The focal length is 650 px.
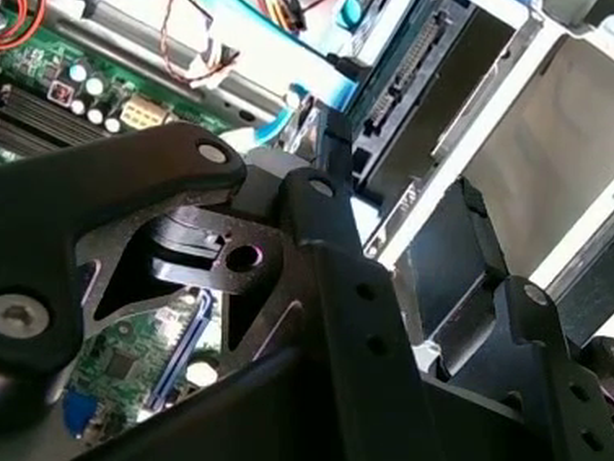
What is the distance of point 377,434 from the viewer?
0.07 metres

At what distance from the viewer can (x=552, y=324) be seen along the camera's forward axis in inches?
4.47

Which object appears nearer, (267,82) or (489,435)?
(489,435)

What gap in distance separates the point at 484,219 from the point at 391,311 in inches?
2.56

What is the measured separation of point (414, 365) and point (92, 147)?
0.06 meters

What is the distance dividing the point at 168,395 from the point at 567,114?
304 millimetres

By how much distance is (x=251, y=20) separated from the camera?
0.14 metres

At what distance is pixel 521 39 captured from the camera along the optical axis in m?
0.17

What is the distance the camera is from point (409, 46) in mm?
178

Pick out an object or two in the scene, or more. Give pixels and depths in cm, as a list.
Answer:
- disk (406,83): 18.1 cm

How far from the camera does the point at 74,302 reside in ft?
0.24

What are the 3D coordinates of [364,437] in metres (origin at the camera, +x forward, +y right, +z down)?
(0.068, 0.006, 0.022)

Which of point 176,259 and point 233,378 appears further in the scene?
point 176,259

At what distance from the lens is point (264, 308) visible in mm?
108

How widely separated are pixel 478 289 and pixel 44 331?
8.6cm

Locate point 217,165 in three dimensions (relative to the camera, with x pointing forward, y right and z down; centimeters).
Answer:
(10.8, -1.5, -1.1)

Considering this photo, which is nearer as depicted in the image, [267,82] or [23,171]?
[23,171]

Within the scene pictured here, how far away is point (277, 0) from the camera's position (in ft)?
0.82
